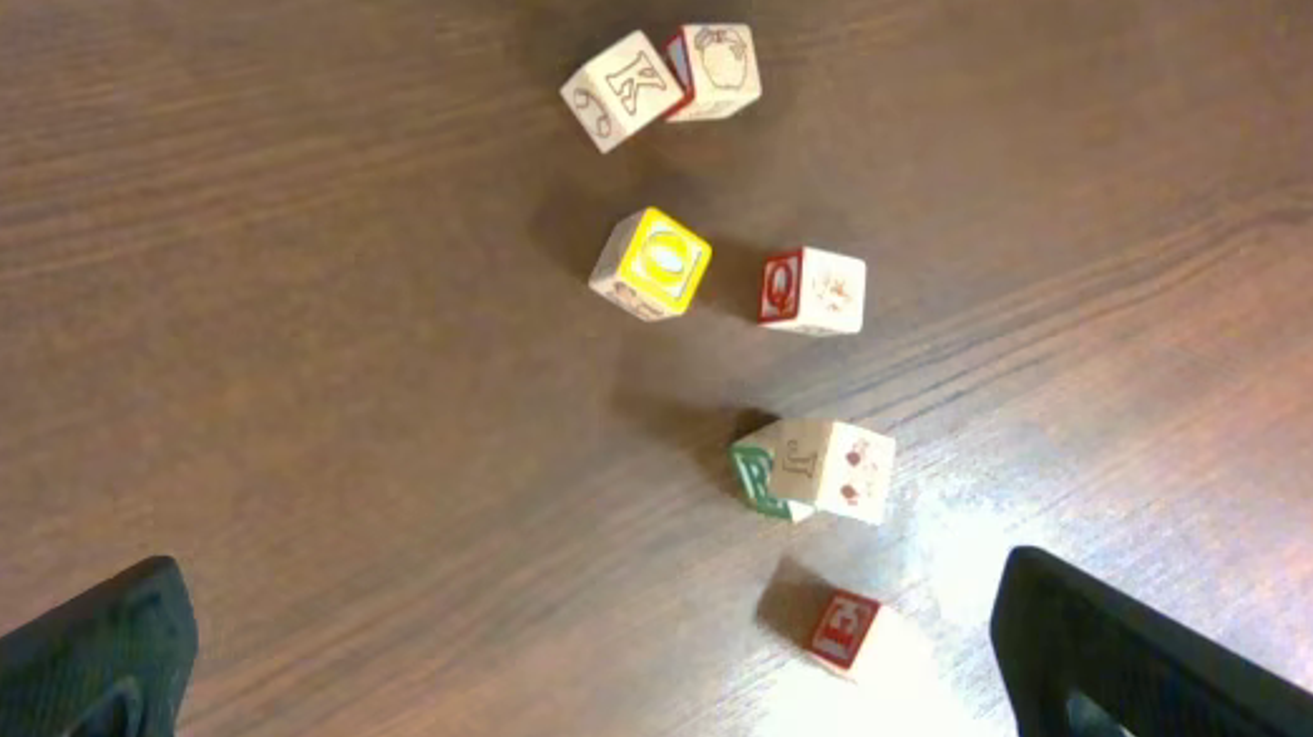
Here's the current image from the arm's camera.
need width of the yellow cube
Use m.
0.037

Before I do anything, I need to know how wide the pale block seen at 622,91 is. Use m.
0.038

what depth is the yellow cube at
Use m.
0.298

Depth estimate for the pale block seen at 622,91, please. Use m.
0.303

